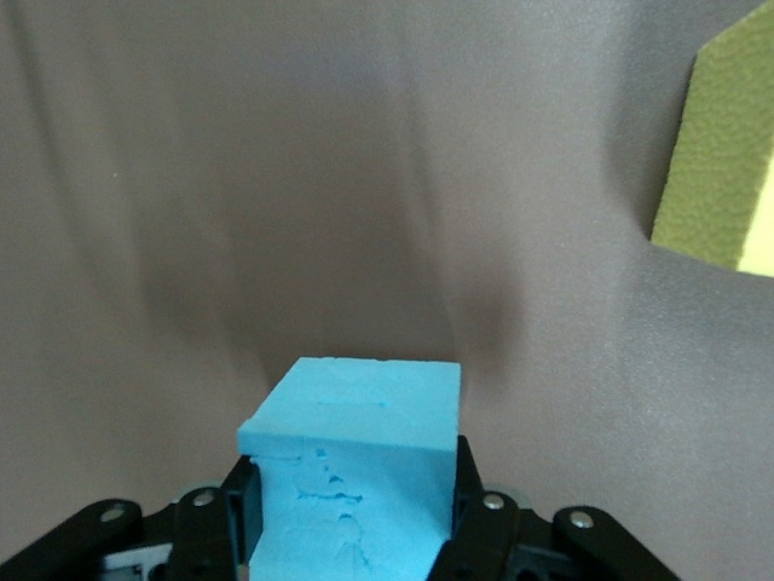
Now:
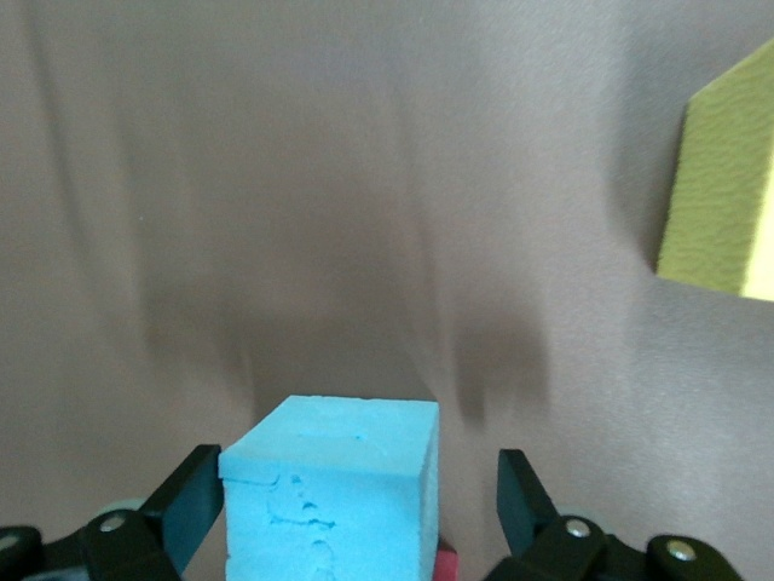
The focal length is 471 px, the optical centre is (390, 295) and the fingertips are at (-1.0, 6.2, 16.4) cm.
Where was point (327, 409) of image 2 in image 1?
[343, 373]
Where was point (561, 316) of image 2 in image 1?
[551, 283]
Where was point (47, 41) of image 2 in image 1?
out of view
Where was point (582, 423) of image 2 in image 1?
[567, 390]
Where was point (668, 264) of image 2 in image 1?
[663, 231]
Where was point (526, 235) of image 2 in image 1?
[517, 197]
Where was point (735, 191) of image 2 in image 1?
[738, 155]
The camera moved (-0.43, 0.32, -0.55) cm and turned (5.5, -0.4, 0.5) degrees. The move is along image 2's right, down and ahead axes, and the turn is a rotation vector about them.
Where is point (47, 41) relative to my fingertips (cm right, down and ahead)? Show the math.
In image 1: out of view, so can't triangulate
Depth by eye ≈ 20.2 cm
Right of the camera ≈ -14.9 cm
Down from the camera ≈ -11.0 cm
Offset = (right, down, depth) − fingertips = (-14.9, -11.0, 20.2) − (-1.0, 6.2, 16.4) = (-13.9, -17.2, 3.8) cm
Between the fingers? no
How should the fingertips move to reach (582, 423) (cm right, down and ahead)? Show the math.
In image 1: (567, 390)
Lens distortion: small
With the camera's turn undone = (567, 390) rotated by (-5.5, 0.4, -0.5) degrees = (576, 437)
Disparity in y = 437 − 423 = 14 px
Pixels from centre = 437 − 295 = 142 px
Depth = (focal length × move down − pixels from centre × move ahead) ÷ disparity = (471 × 0.32 − 142 × (-0.55)) ÷ 14 = (150.72 − (-78.1)) ÷ 14 = 228.82 ÷ 14 = 16.3 cm
Right of the camera = (x − centre x) × depth ÷ focal length = (582 − 390) × 16.3 ÷ 471 = 6.6 cm
Down from the camera = (y − centre y) × depth ÷ focal length = (423 − 295) × 16.3 ÷ 471 = 4.4 cm
Offset = (right, down, depth) − fingertips = (6.6, 4.4, 16.3) − (-1.0, 6.2, 16.4) = (7.6, -1.8, -0.1) cm
Between the fingers? no
